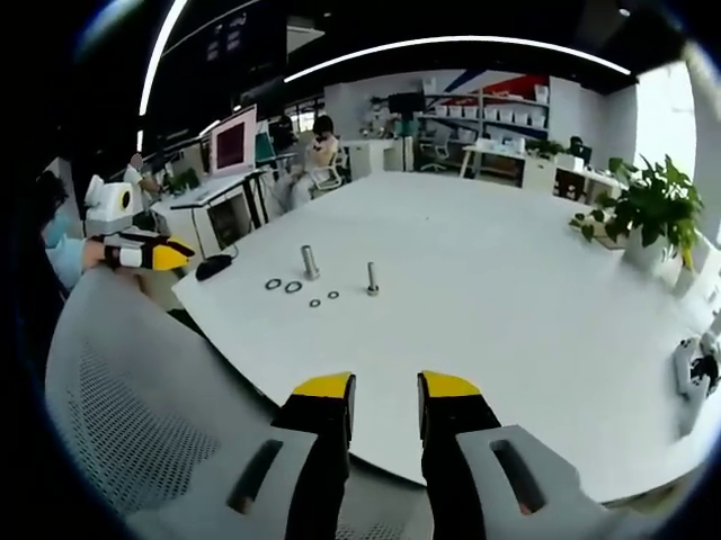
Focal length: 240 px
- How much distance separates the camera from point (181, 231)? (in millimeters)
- It's about 1520 mm away.
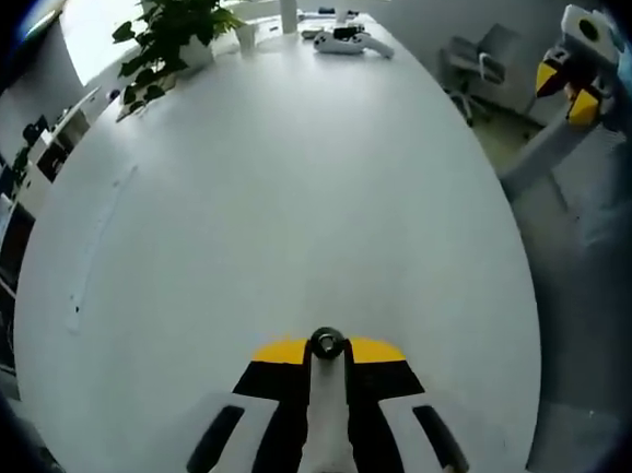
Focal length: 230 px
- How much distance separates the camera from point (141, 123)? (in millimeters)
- It's about 378 mm away.
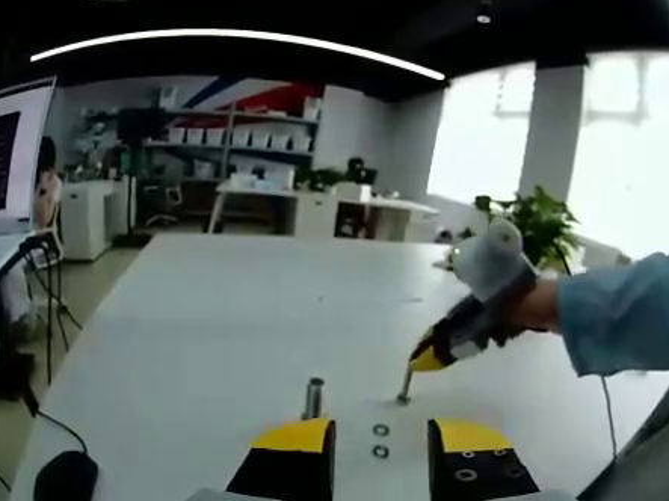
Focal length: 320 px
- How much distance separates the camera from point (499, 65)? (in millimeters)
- It's about 3115 mm away.
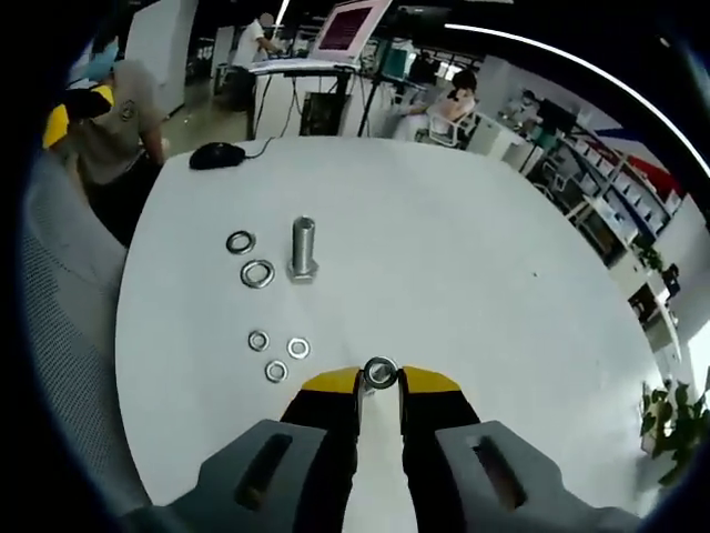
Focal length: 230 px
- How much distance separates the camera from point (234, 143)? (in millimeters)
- It's about 387 mm away.
